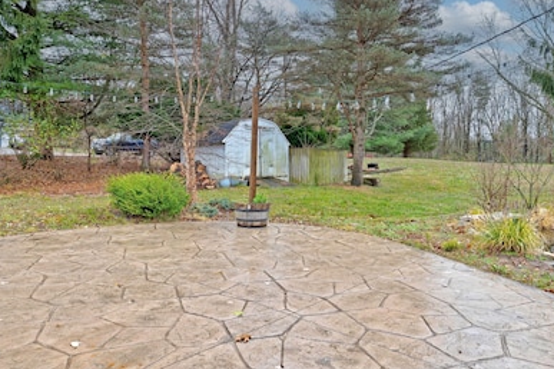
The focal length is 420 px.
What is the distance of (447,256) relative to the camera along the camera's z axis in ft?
16.9

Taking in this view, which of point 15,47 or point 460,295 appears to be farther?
point 15,47

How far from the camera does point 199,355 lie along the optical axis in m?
2.51

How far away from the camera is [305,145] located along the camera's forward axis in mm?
16406

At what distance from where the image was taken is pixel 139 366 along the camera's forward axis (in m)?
2.38

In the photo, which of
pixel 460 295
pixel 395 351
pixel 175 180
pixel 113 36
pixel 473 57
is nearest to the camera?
pixel 395 351

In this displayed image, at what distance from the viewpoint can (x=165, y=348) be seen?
2596mm

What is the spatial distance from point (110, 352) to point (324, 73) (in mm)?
10907

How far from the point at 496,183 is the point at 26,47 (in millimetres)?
11805

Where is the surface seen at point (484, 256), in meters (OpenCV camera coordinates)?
(2.53, 0.87, 5.22)

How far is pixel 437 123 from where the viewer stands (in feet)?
88.2

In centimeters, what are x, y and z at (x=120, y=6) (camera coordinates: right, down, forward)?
(-479, -549, 1258)

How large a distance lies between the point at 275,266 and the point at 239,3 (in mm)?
15511

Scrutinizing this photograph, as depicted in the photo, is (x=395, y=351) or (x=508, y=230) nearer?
(x=395, y=351)

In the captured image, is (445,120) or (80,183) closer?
(80,183)

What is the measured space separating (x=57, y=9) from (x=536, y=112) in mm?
18189

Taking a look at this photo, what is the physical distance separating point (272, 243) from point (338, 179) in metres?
8.97

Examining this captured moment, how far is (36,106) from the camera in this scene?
1195 cm

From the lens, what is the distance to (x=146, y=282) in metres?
3.86

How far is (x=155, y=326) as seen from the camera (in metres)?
2.92

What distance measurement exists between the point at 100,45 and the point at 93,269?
1100 cm

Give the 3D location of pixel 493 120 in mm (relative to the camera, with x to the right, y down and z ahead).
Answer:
(11638, -3474, 22594)

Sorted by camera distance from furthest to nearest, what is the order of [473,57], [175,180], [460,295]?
1. [473,57]
2. [175,180]
3. [460,295]
